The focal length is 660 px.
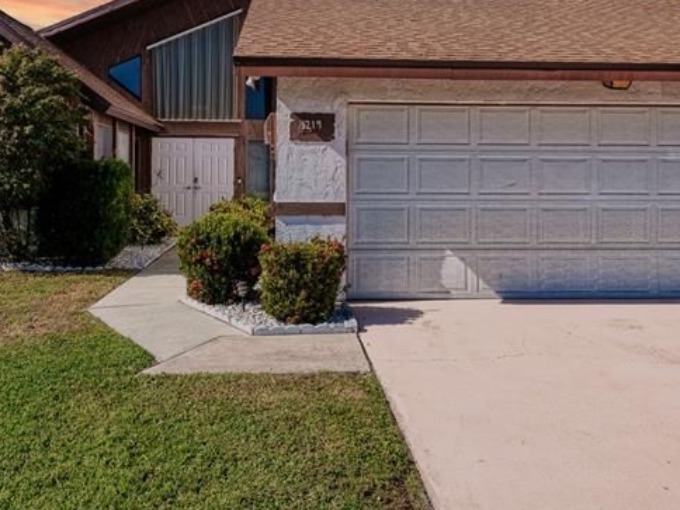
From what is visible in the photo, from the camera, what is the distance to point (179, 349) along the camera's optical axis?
21.3 ft

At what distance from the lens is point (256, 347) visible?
21.9 ft

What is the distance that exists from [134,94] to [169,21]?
2229 mm

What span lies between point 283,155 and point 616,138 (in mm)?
4495

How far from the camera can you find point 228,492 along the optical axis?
3.80m

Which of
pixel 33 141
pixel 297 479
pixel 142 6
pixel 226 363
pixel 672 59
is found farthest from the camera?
pixel 142 6

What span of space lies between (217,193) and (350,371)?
12.0 m

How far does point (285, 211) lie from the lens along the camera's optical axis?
823 cm

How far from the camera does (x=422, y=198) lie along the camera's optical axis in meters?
8.75

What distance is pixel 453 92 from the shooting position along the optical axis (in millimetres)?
8610

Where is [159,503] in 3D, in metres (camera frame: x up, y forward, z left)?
(-1.31, 3.65, 0.98)

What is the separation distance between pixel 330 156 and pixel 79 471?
17.1 ft

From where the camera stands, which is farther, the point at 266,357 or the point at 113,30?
the point at 113,30

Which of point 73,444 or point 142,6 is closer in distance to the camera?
point 73,444

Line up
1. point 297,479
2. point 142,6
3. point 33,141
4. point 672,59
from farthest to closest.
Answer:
point 142,6 → point 33,141 → point 672,59 → point 297,479

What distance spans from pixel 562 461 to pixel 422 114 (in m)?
5.30

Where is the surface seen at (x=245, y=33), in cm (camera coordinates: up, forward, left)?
(298, 849, 129)

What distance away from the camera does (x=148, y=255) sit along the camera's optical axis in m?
13.4

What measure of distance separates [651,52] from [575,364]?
183 inches

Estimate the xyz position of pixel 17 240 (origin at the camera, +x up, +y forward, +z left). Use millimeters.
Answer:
(265, 11601, 5839)

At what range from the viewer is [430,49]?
8.21 m

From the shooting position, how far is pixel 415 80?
844cm

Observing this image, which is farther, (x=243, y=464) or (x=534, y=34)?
(x=534, y=34)
